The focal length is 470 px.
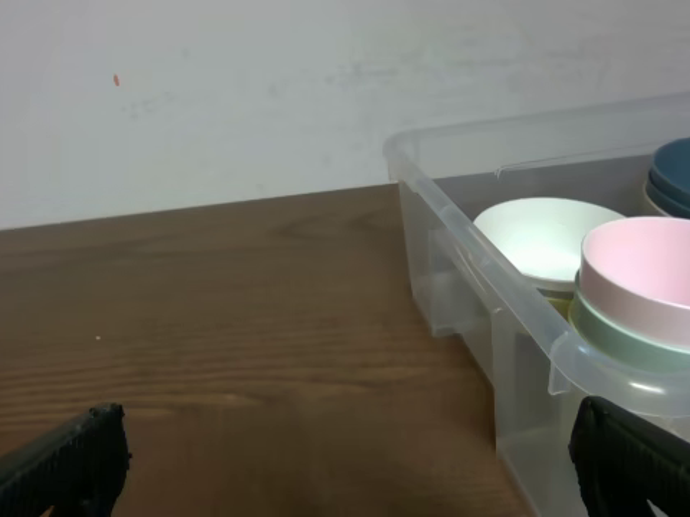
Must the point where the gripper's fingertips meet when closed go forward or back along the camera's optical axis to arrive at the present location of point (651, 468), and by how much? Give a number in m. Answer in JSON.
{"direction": "back", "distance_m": 0.029}

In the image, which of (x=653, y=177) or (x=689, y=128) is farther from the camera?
(x=689, y=128)

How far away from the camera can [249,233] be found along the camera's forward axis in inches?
21.10

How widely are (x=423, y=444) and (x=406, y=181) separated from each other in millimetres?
162

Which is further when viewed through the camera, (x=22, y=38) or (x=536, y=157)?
(x=22, y=38)

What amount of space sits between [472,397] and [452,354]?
1.66 inches

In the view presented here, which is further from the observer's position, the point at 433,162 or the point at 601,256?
the point at 433,162

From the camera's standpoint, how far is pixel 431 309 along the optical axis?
0.365 meters

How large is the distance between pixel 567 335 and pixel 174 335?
1.052 feet

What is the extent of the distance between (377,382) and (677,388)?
0.209 meters

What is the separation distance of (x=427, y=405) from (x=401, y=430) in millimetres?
26

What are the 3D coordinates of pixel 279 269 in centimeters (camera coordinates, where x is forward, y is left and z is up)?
(46.7, 6.5, -1.1)

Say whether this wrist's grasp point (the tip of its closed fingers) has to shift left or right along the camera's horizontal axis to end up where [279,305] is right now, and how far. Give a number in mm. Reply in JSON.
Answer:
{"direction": "left", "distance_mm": 56}

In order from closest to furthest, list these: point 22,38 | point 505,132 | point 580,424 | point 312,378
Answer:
1. point 580,424
2. point 312,378
3. point 505,132
4. point 22,38

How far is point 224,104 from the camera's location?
1.765 feet

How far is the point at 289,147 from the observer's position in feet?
1.879

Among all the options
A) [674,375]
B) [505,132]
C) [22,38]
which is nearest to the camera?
[674,375]

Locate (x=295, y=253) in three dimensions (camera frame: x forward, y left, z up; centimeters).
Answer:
(48.9, 5.2, 0.5)

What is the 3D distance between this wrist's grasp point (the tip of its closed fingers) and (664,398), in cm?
10.6

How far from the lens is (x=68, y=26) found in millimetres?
482

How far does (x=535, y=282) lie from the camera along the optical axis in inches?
12.31

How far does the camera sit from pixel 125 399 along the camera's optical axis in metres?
0.332

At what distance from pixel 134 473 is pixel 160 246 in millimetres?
296

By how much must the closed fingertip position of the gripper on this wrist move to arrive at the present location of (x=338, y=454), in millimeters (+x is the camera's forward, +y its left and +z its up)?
(186, 2, -85)

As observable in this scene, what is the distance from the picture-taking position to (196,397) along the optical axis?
12.97 inches

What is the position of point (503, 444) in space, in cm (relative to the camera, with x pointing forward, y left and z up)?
(26.5, -9.0, -10.6)

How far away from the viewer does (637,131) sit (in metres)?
0.394
